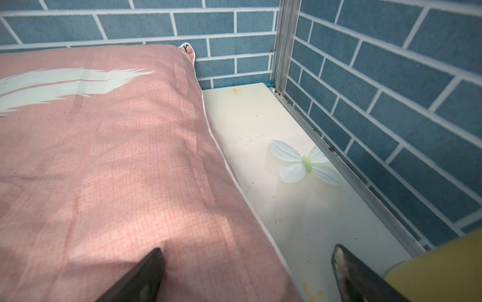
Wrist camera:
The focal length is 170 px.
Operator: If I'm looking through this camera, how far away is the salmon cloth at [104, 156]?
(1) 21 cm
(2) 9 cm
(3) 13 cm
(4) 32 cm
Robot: (3) 13 cm
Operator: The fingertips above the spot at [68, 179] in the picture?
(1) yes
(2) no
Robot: (2) no
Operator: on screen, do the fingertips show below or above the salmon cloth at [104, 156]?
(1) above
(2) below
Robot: (2) below
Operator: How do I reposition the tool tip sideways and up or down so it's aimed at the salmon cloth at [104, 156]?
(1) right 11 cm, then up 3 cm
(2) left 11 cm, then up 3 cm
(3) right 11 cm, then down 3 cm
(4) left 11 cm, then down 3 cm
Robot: (2) left 11 cm, then up 3 cm
